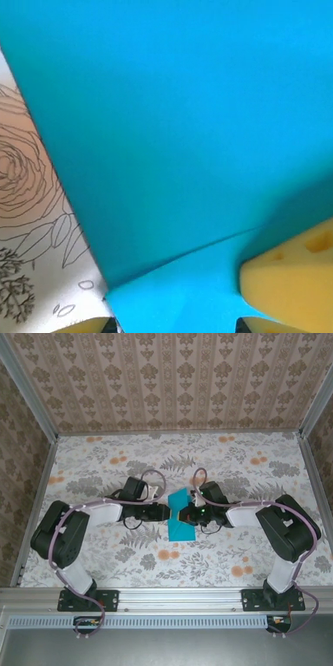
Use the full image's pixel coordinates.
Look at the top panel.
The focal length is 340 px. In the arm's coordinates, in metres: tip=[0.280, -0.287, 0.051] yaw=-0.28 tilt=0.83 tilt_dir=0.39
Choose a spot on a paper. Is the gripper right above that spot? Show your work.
Paper: pixel (185, 129)
Going straight down, the gripper lands at: (114, 308)
Gap right in the image ≈ 0.018 m
Gap up in the image ≈ 0.063 m
Image right, in the arm's axes = (cos(yaw), sin(yaw)) = (cos(-0.28), sin(-0.28)) = (0.961, -0.276)
Image up, in the arm's axes = (-sin(yaw), cos(yaw)) = (0.276, 0.961)
Move = gap right × image right + gap up × image up = 0.018 × (0.961, -0.276) + 0.063 × (0.276, 0.961) = (0.035, 0.056) m
Target = tip + move = (0.280, -0.287) + (0.035, 0.056) = (0.315, -0.231) m
Length of the move = √(0.035² + 0.056²) = 0.066 m
Lined up (within 0.02 m)? 0.066 ≥ 0.02, so no
